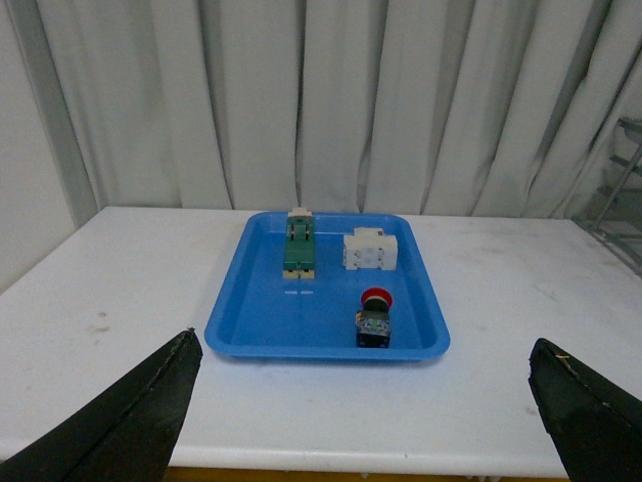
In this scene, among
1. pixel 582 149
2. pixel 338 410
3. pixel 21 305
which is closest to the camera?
pixel 338 410

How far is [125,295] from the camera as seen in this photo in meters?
0.539

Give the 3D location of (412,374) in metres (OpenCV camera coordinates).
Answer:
(0.097, 0.141, 0.430)

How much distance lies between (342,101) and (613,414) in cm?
61.5

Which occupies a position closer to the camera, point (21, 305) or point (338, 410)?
point (338, 410)

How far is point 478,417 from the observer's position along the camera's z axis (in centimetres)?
38.6

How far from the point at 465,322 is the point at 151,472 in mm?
476

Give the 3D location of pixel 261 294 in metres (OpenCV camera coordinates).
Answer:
(-0.080, 0.071, 0.544)

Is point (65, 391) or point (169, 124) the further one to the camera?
point (169, 124)

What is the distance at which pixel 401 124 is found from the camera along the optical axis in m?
0.654

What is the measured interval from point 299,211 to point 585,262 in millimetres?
457

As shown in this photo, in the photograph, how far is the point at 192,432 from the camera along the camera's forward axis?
14.42 inches

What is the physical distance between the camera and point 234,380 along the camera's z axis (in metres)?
0.419

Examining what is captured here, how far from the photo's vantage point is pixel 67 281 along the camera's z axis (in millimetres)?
563

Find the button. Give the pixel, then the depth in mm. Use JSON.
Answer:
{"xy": [374, 316], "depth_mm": 453}

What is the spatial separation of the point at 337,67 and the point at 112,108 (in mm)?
365

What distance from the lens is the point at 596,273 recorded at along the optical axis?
23.82 inches

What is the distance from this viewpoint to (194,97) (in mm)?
635
